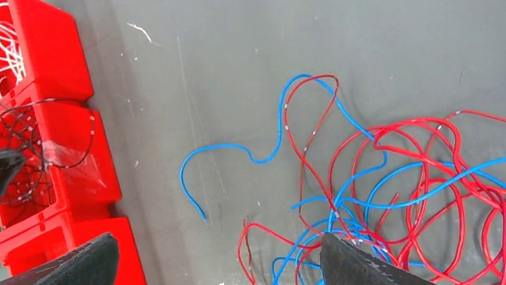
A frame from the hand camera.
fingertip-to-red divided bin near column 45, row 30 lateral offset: left by 178 millimetres
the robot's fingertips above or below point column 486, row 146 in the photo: below
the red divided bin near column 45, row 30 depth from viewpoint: 348 millimetres
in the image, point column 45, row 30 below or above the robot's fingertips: above
